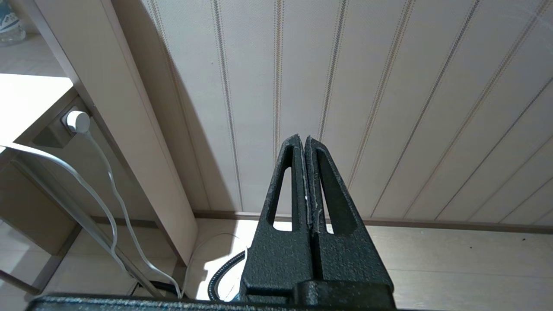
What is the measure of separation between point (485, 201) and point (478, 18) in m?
0.677

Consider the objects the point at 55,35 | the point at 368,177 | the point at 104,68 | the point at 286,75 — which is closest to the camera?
the point at 55,35

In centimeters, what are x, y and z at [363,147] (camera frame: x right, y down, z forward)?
(23.7, -2.7, 77.2)

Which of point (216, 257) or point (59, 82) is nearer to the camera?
point (59, 82)

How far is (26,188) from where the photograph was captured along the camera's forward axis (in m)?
0.854

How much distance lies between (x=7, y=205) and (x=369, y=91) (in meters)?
1.056

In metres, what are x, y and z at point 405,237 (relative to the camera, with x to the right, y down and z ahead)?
(0.457, 0.292, 0.997)

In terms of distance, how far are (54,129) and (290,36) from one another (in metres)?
0.422

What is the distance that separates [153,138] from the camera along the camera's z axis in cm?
65.8

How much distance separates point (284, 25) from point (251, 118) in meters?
0.243

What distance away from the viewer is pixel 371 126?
71.4cm

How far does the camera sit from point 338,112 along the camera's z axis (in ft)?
2.242

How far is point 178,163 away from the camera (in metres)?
0.840

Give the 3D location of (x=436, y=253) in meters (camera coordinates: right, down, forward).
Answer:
(0.551, 0.334, 0.955)

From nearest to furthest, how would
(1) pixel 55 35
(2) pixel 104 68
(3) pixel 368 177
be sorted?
(1) pixel 55 35 → (2) pixel 104 68 → (3) pixel 368 177

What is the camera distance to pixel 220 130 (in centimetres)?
73.1

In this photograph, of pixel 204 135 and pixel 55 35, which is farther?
pixel 204 135

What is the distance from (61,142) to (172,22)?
0.953ft

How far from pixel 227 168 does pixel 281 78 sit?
35.2cm

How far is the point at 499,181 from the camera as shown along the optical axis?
33.52 inches

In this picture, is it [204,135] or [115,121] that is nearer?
[115,121]

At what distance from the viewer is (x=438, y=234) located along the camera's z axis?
1003 mm

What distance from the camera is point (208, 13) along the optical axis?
51.6 centimetres
